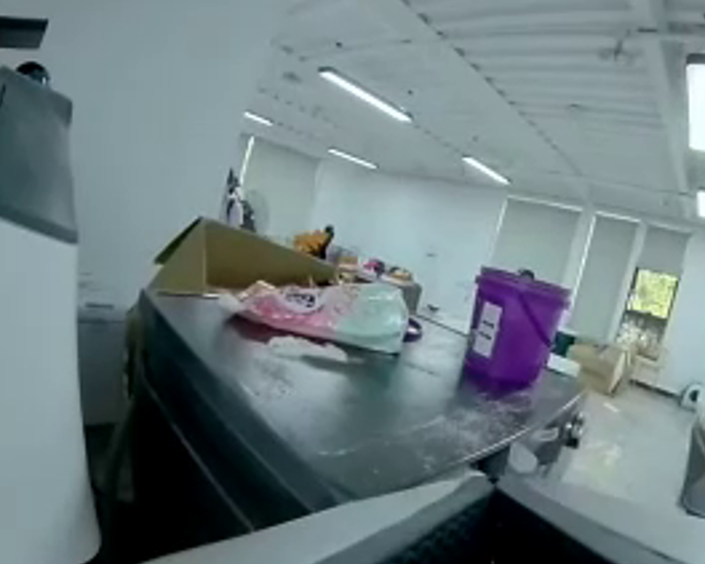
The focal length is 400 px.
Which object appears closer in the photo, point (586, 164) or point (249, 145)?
point (586, 164)

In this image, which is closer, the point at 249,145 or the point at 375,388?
the point at 375,388

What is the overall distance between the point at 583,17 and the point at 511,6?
1.483 ft

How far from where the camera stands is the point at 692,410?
3284 mm

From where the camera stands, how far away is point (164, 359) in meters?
0.533

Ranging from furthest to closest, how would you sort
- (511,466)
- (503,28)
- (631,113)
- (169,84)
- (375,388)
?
(631,113), (503,28), (169,84), (375,388), (511,466)

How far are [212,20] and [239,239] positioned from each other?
2.788 ft

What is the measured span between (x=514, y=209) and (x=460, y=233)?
2.124 feet

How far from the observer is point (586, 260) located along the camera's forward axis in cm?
374.7

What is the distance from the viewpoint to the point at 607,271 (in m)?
3.632

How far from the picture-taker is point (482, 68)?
9.803 feet

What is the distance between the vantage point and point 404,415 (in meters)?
0.401

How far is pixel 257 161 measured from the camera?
462.3 centimetres

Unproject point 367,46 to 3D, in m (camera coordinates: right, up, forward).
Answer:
(0.034, 1.962, 3.180)

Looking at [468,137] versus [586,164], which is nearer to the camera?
[586,164]

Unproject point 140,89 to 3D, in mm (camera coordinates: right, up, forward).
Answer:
(-719, 609, 1270)

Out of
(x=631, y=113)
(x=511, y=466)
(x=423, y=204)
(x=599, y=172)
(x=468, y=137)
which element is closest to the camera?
(x=511, y=466)

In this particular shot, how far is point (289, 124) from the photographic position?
443.1cm

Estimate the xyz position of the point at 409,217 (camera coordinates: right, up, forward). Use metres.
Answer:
(0.634, 0.736, 4.594)

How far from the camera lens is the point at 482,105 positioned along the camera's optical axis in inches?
138.99

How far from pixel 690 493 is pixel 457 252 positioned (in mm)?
3267

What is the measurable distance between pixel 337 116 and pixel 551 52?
2.531m

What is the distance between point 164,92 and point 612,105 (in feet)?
10.151
